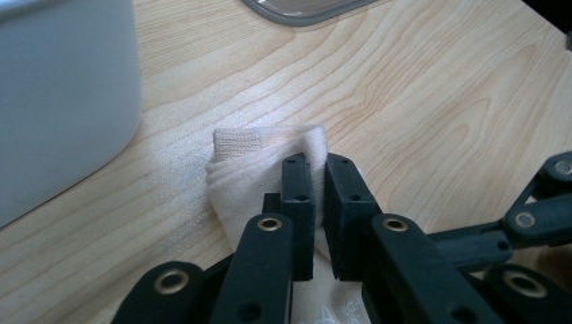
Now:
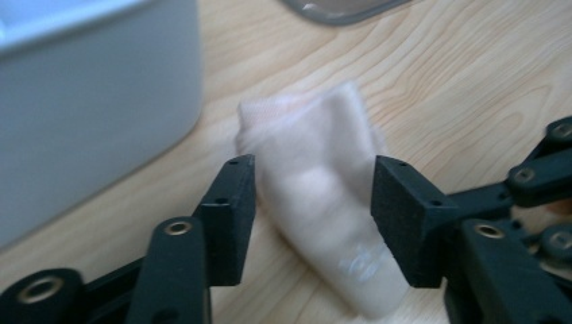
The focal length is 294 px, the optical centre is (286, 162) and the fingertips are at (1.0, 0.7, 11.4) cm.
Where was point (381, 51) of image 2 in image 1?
[339, 57]
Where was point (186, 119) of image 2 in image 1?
[122, 132]
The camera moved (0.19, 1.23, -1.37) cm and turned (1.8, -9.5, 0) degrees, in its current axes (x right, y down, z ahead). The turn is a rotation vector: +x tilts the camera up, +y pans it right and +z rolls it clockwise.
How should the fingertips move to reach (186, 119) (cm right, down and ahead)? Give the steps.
Same point in image 1: (122, 132)
Lens distortion: small
Corrected for the turn = (122, 132) rotated by (-1.8, 9.5, 0) degrees = (181, 143)
Disparity in y = 143 − 119 = 24 px
Pixels from centre = 143 − 162 = -19 px
Depth = (focal length × move down − pixels from centre × move ahead) ÷ disparity = (294 × 1.23 − (-19) × (-1.37)) ÷ 24 = (361.62 − 26.03) ÷ 24 = 335.59 ÷ 24 = 14.0 cm
Right of the camera = (x − centre x) × depth ÷ focal length = (186 − 286) × 14.0 ÷ 294 = -4.8 cm
Down from the camera = (y − centre y) × depth ÷ focal length = (119 − 162) × 14.0 ÷ 294 = -2.0 cm
From the fingertips = (right, down, depth) − fingertips = (-4.8, -2.0, 14.0) − (1.0, 0.7, 11.4) = (-5.8, -2.7, 2.6) cm
Between the fingers? no
